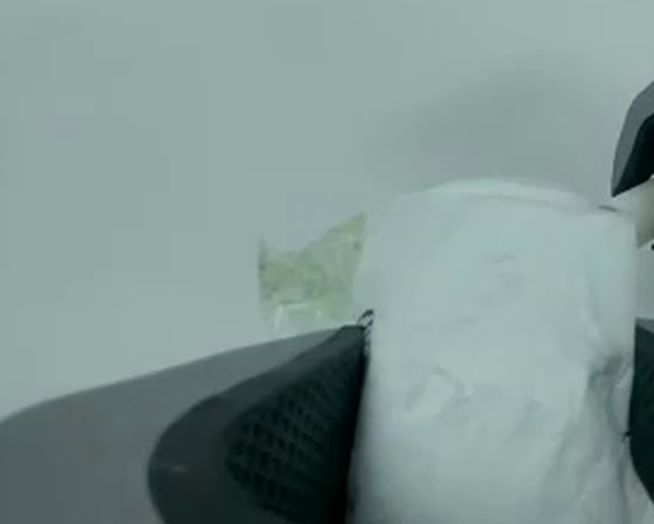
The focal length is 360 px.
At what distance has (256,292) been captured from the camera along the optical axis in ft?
0.905

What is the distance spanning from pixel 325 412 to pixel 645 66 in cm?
72.5

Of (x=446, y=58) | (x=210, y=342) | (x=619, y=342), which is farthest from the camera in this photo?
(x=446, y=58)

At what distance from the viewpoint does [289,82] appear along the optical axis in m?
0.318

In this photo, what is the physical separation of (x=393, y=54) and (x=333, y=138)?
129 millimetres

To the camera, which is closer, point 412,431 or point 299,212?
point 412,431

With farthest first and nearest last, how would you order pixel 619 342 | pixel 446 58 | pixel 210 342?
1. pixel 446 58
2. pixel 210 342
3. pixel 619 342

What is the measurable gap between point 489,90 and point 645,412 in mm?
377

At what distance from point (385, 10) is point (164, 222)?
1.050ft

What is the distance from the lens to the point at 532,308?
0.258 feet

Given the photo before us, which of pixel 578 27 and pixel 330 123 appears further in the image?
pixel 578 27

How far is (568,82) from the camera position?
365 mm

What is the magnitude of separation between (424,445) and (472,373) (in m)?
0.020

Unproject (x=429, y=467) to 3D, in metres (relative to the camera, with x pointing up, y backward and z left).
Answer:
(-0.049, -0.082, -0.020)

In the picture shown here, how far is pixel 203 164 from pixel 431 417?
264 mm

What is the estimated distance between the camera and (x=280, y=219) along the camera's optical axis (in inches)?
11.40

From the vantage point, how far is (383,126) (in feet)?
1.047

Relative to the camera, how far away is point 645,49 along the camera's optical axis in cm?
41.6

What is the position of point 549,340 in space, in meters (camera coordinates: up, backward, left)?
(-0.021, -0.076, -0.049)

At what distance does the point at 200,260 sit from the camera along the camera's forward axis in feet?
0.908

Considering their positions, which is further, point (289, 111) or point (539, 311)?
point (289, 111)

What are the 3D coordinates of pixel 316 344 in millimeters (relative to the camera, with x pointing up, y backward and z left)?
(-20, -93, 3)

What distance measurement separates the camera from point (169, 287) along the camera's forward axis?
0.888 ft
